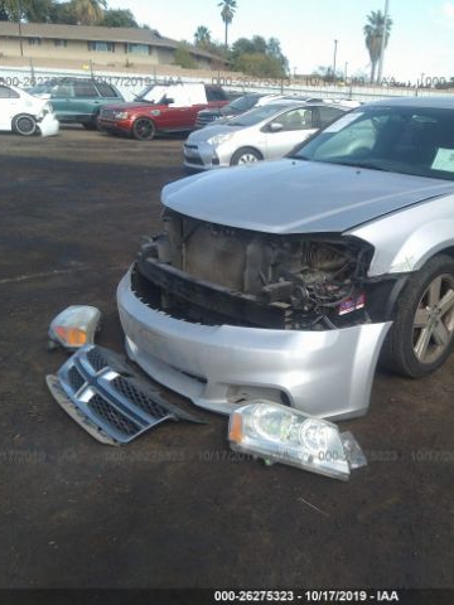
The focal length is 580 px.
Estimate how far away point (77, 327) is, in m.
3.830
